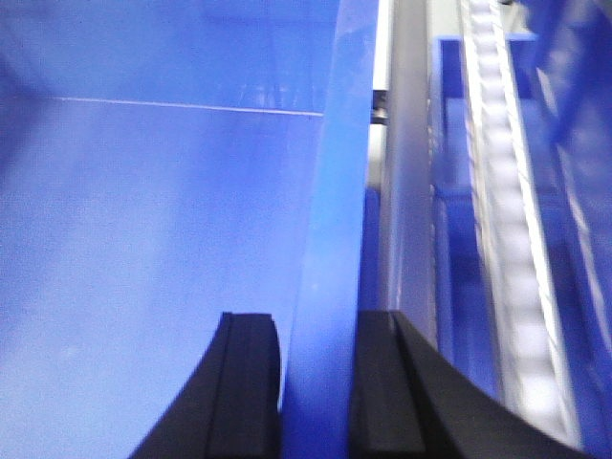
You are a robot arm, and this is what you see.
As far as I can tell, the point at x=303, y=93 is 35.2 centimeters from the camera.
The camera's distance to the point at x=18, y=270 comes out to 31.0 centimeters.
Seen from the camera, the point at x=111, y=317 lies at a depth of 28.5 centimeters.
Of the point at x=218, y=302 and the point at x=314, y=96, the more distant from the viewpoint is the point at x=314, y=96.
